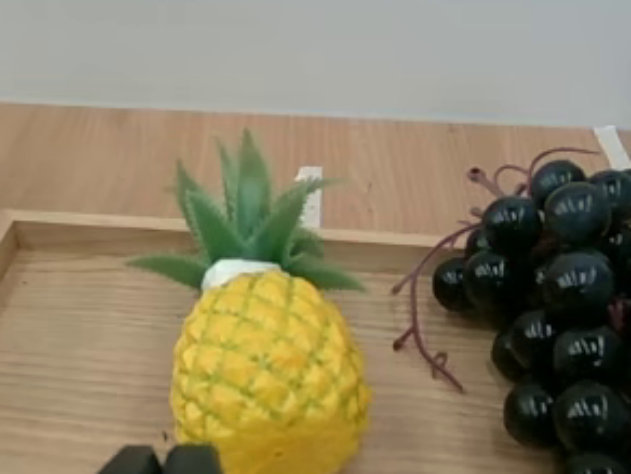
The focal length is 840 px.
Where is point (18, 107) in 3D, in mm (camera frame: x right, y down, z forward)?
(-173, -76, 479)

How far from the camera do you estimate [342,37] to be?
0.458 meters

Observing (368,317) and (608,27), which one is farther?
(608,27)

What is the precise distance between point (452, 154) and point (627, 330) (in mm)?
204

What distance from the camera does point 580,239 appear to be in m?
0.279

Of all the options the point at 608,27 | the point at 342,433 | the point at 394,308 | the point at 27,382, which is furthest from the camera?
the point at 608,27

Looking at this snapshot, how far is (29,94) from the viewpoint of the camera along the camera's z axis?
481 mm

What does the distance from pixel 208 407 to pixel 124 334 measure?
0.325 ft

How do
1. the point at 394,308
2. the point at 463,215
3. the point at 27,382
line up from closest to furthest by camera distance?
the point at 27,382 < the point at 394,308 < the point at 463,215

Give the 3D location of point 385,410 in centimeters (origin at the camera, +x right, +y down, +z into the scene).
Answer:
(2.4, 5.9, 28.6)

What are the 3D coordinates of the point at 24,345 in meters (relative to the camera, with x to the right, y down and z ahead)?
(-0.108, 0.040, 0.303)

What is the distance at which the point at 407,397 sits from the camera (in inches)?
11.47

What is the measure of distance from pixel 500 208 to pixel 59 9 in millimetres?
278

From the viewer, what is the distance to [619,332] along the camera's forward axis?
0.868 feet

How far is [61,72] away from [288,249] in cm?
25.5

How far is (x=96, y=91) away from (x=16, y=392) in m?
0.241

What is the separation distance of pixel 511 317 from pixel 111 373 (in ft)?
0.471

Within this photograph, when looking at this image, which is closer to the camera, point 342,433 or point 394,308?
point 342,433

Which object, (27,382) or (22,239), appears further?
(22,239)

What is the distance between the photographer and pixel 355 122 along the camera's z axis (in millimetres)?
479

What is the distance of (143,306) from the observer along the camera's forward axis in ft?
1.063

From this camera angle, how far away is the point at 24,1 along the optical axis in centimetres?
44.9

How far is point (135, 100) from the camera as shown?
1.580 feet
